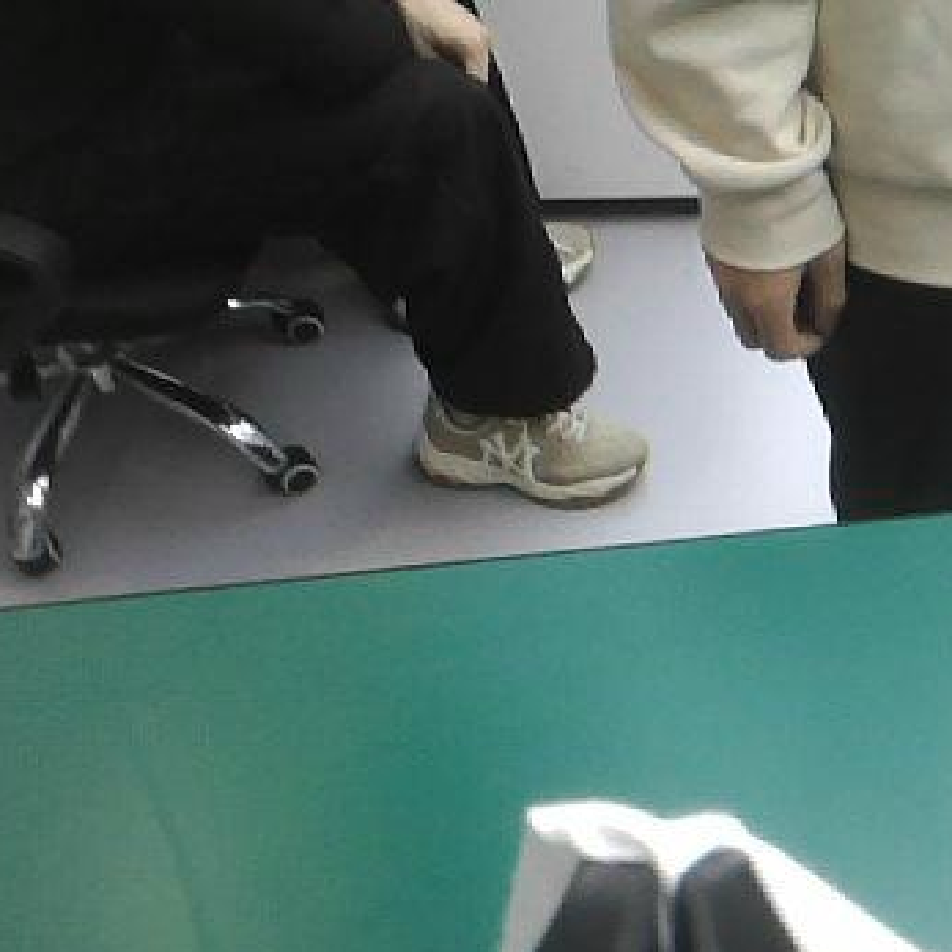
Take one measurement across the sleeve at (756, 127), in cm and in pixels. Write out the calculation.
Physical size ≈ 9.6 cm
Endpoints: (653, 139), (830, 120)
Apparent size = √((830 - 653)² + (139 - 120)²) = 178 px
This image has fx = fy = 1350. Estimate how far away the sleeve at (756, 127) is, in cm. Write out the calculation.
Depth = focal length · physical size / apparent size = 1350 · 9.6 / 178 = 72.8 cm
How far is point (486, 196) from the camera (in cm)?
130.0
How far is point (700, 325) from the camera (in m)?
1.891
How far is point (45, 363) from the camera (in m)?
1.704
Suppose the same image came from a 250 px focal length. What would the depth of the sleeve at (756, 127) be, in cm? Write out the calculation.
Depth = focal length · physical size / apparent size = 250 · 9.6 / 178 = 13.5 cm
